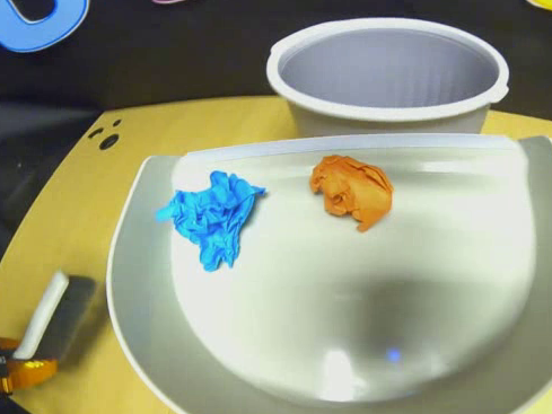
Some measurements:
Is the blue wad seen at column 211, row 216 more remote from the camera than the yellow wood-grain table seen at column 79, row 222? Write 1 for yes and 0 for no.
0

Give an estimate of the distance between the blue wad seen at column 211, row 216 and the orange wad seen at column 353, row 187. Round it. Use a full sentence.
Measured in 3D, the distance from the blue wad seen at column 211, row 216 to the orange wad seen at column 353, row 187 is 3 in.

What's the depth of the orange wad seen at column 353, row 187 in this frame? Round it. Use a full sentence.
From where the picture was taken, the orange wad seen at column 353, row 187 is about 6 in away.

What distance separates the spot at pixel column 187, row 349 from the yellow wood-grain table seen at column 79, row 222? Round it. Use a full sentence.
The estimated distance from the yellow wood-grain table seen at column 79, row 222 to the spot at pixel column 187, row 349 is 22 in.

